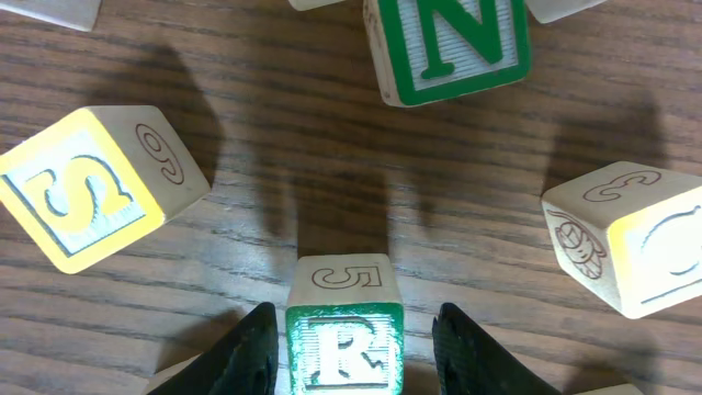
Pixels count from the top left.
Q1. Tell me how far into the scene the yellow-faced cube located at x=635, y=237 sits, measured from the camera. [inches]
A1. 3.4 inches

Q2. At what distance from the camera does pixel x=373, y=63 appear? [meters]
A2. 0.103 meters

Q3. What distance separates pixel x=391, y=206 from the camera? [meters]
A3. 0.115 meters

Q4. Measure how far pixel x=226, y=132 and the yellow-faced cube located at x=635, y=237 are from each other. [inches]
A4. 4.5 inches

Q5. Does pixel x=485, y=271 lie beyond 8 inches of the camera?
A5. No

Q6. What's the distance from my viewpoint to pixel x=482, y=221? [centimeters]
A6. 11.8 centimeters

